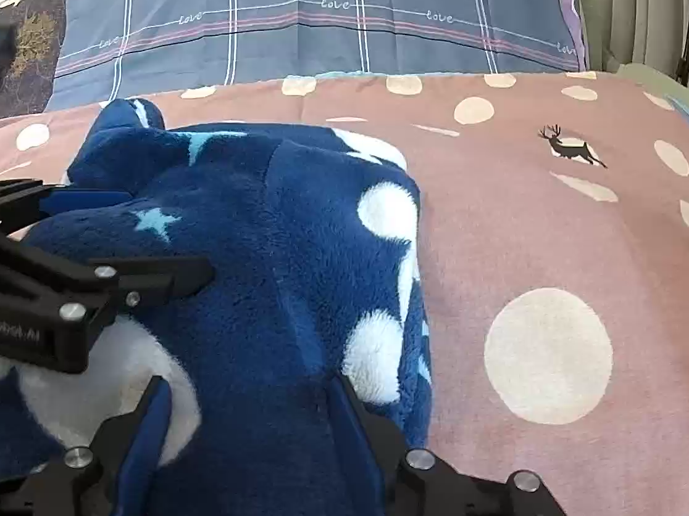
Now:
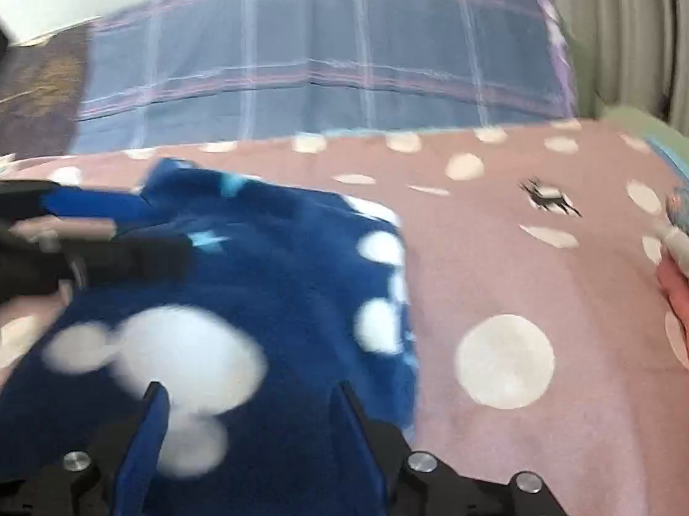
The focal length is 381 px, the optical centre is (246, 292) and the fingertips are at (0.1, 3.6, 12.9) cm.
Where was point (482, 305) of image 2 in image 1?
[516, 273]
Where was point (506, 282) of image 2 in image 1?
[537, 241]
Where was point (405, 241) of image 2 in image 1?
[413, 187]
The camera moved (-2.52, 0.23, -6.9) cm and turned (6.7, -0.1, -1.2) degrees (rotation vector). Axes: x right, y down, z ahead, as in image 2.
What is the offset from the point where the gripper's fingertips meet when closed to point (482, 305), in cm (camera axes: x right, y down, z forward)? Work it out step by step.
In image 1: (516, 273)
Lens distortion: too large to triangulate
Estimated depth: about 23.6 cm
Right of the camera: about 17.0 cm
Down from the camera: about 0.9 cm
Offset = (right, down, depth) - fingertips = (17.0, 0.9, 23.6) - (0.1, 3.6, 12.9) = (16.9, -2.7, 10.7) cm
Between the fingers? no
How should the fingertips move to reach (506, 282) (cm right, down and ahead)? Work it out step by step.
In image 1: (537, 241)
Lens distortion: too large to triangulate
Estimated depth: about 24.1 cm
Right of the camera: about 19.8 cm
Down from the camera: about -0.8 cm
Offset = (right, down, depth) - fingertips = (19.8, -0.8, 24.1) - (0.1, 3.6, 12.9) = (19.7, -4.4, 11.2) cm
Between the fingers? no
